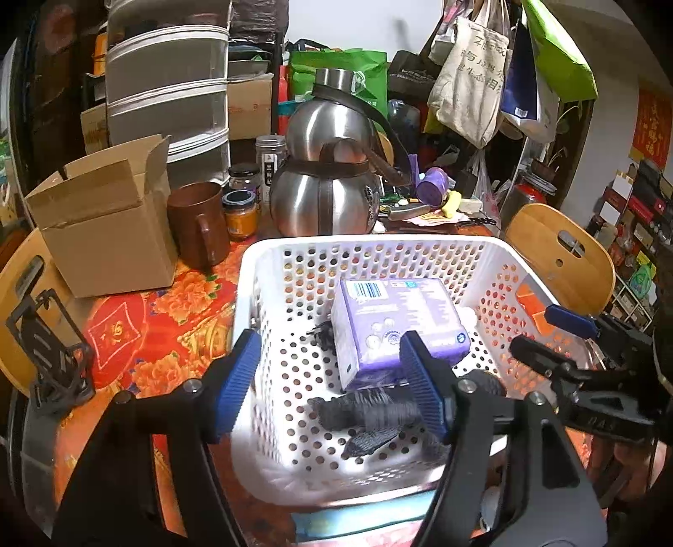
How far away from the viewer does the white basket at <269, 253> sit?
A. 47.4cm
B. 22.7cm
B
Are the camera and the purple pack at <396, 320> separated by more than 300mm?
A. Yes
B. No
B
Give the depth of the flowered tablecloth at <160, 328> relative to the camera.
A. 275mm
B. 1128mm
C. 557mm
A
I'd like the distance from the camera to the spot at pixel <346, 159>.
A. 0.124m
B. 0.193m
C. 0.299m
C
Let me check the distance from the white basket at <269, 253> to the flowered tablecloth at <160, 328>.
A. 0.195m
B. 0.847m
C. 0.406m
A
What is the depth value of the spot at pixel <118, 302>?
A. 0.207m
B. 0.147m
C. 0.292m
C
